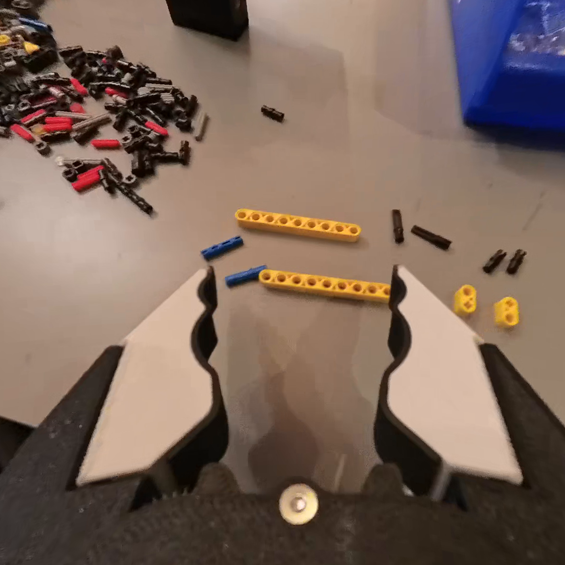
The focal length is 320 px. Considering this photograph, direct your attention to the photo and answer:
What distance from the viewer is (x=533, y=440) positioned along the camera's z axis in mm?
60

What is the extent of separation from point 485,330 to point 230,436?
5.47 inches

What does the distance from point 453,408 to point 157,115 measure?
0.24 metres

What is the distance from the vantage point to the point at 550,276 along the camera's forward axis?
6.80 inches

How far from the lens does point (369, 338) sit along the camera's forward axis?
0.536 feet

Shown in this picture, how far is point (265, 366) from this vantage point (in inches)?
6.31

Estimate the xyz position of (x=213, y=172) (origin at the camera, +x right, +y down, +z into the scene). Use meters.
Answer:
(-0.042, -0.069, 0.214)

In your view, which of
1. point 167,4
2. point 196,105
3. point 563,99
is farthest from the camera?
point 167,4

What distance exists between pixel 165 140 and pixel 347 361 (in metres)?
0.18

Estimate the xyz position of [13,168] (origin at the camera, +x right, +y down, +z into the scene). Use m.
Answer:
(-0.166, -0.069, 0.221)

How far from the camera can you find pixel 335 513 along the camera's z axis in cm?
4.9

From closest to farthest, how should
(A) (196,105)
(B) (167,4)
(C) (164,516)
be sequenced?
(C) (164,516)
(A) (196,105)
(B) (167,4)

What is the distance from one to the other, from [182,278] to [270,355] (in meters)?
0.07

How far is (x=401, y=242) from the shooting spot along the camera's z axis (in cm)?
18.6

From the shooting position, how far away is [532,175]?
20.4cm

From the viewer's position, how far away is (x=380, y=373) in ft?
0.51

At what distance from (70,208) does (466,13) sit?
29.9 cm

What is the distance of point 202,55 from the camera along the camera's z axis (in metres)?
0.26

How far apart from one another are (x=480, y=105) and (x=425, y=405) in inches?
7.98

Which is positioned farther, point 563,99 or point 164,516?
point 563,99

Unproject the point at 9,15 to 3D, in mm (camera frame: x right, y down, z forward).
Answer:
(-205, -201, 277)

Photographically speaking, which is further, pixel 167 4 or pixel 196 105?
pixel 167 4
